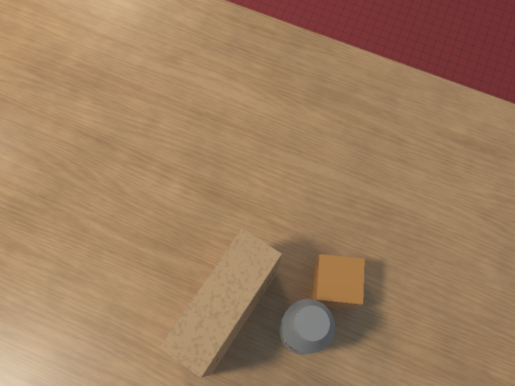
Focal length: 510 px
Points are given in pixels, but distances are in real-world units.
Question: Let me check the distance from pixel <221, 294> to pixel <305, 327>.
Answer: 7.8 centimetres

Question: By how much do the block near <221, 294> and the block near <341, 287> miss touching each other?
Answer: 4.0 centimetres

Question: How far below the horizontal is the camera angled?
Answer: 71°

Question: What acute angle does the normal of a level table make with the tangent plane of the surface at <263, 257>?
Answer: 90°

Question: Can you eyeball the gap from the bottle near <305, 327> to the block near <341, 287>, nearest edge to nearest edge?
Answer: 0.4 centimetres

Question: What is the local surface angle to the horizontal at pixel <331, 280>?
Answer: 0°

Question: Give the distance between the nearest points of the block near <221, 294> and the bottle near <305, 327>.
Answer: 3.0 centimetres

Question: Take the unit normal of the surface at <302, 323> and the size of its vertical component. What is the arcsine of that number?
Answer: 90°

